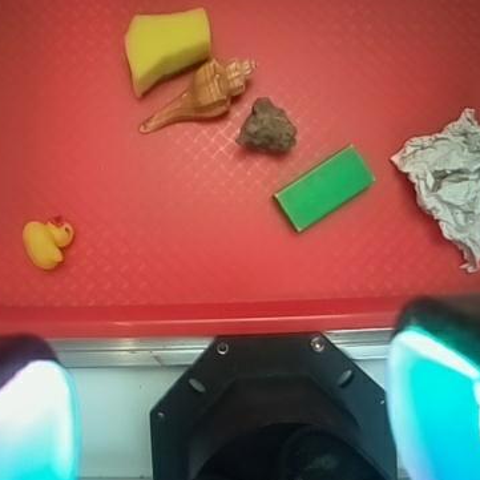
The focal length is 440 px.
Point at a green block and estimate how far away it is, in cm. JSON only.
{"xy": [323, 186], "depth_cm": 28.0}
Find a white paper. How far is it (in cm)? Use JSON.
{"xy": [463, 178], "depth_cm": 27.1}
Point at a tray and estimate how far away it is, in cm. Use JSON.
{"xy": [229, 270], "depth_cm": 28.8}
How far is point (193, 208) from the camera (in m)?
0.289
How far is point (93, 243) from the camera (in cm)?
28.7
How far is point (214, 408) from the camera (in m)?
0.251
